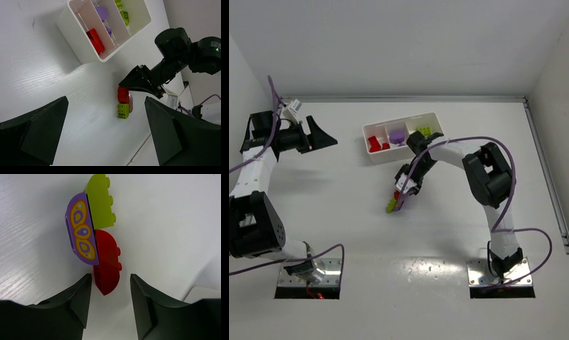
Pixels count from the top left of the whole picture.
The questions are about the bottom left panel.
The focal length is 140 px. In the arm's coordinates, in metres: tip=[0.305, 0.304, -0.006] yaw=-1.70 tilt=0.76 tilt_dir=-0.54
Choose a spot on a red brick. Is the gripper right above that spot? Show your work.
Red brick: at (107, 267)
Spot straight below the gripper: (110, 278)
Offset right in the picture ≈ -0.009 m
Offset up in the picture ≈ 0.017 m
Picture right, in the arm's axes = (cos(yaw), sin(yaw)) = (cos(-1.70), sin(-1.70)) = (-0.129, -0.992)
Picture up, in the arm's axes = (-sin(yaw), cos(yaw)) = (0.992, -0.129)
Move = offset right × picture right + offset up × picture up = -0.009 × (-0.129, -0.992) + 0.017 × (0.992, -0.129) = (0.018, 0.007) m
New position = tip + move = (0.305, 0.304) + (0.018, 0.007) = (0.323, 0.311) m
Length of the move = √(0.018² + 0.007²) = 0.019 m
Lined up (within 0.02 m)? 0.019 < 0.02, so yes
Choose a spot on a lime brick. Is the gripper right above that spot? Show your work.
Lime brick: at (100, 203)
Spot straight below the gripper: (110, 278)
Offset right in the picture ≈ -0.015 m
Offset up in the picture ≈ 0.073 m
Picture right, in the arm's axes = (cos(yaw), sin(yaw)) = (cos(-1.70), sin(-1.70)) = (-0.129, -0.992)
Picture up, in the arm's axes = (-sin(yaw), cos(yaw)) = (0.992, -0.129)
Move = offset right × picture right + offset up × picture up = -0.015 × (-0.129, -0.992) + 0.073 × (0.992, -0.129) = (0.074, 0.005) m
New position = tip + move = (0.305, 0.304) + (0.074, 0.005) = (0.379, 0.309) m
Length of the move = √(0.074² + 0.005²) = 0.074 m
Lined up (within 0.02 m)? 0.074 ≥ 0.02, so no
